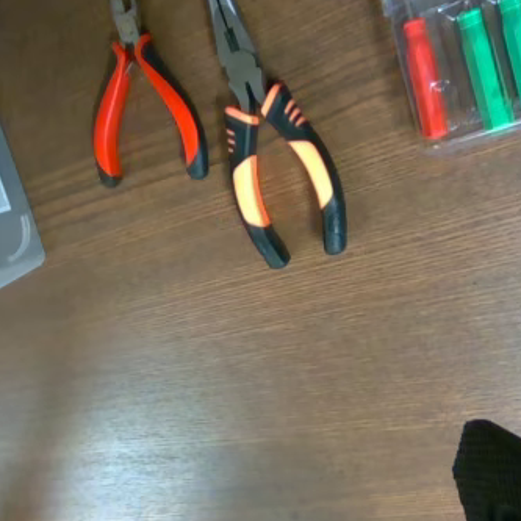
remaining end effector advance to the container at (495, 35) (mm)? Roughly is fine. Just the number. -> 165
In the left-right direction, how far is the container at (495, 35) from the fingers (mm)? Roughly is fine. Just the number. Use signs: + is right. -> +121
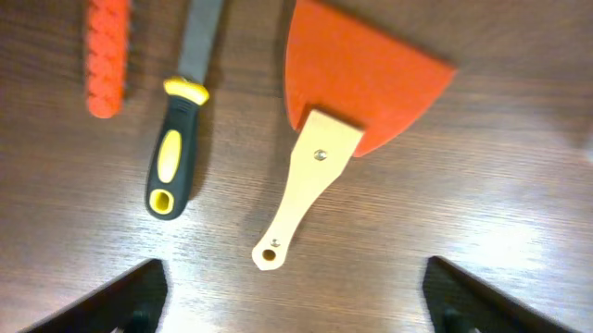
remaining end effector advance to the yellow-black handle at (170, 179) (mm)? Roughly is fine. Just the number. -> 100
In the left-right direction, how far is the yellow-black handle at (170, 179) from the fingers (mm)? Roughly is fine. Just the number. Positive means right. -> -83
